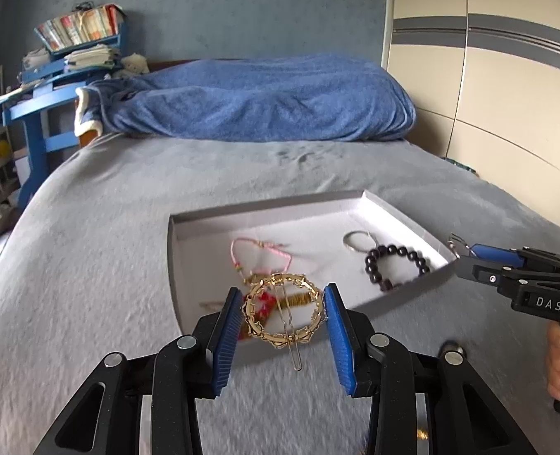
> The spot at pixel 213,29 vs the spot at pixel 274,248, which is nearer the lens? Tell me briefly.
It looks like the spot at pixel 274,248 is nearer.
> What distance is the spot at pixel 354,29 from the camera at? Tell me briefly.
Its depth is about 146 centimeters.
> depth from camera for the spot at pixel 118,281
Tell me briefly.
Roughly 23 centimeters.
> How long would a straight line from the spot at pixel 218,115 to the spot at pixel 354,29 be? Tell me briefly.
About 151 centimeters, straight-line.
> hey which is further back, the spot at pixel 198,406 or the spot at pixel 441,174
Tell me briefly.
The spot at pixel 441,174, I'd say.
> Depth estimate for the spot at pixel 218,115, please. Tell me briefly.
82 centimeters from the camera.
> Judging from the image, how far is the spot at pixel 274,248 from the spot at pixel 118,281? Tell me briefly.
About 18 centimeters, straight-line.
